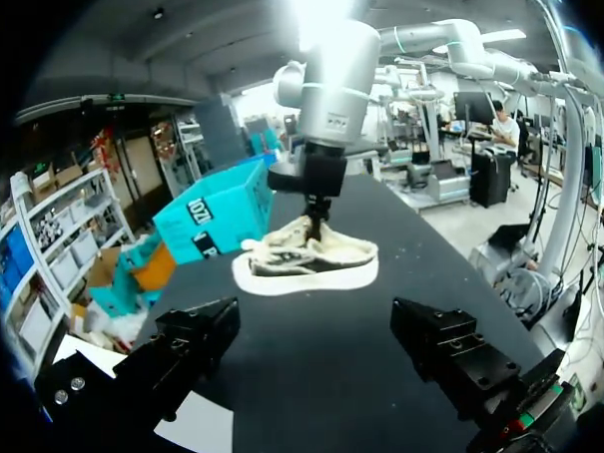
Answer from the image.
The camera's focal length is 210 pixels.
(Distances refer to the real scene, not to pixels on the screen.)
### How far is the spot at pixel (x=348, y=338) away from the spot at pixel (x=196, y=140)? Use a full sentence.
The vector from the spot at pixel (x=348, y=338) to the spot at pixel (x=196, y=140) has a length of 4.17m.

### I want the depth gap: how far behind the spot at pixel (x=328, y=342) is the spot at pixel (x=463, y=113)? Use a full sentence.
The depth gap between the spot at pixel (x=328, y=342) and the farther spot at pixel (x=463, y=113) is 1.25m.

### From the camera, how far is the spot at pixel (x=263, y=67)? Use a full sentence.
The spot at pixel (x=263, y=67) has a depth from the camera of 4.12m.

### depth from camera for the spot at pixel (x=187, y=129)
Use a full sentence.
The distance from the camera to the spot at pixel (x=187, y=129) comes out to 3.11m.

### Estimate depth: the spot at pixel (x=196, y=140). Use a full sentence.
The image puts the spot at pixel (x=196, y=140) at a depth of 3.40m.

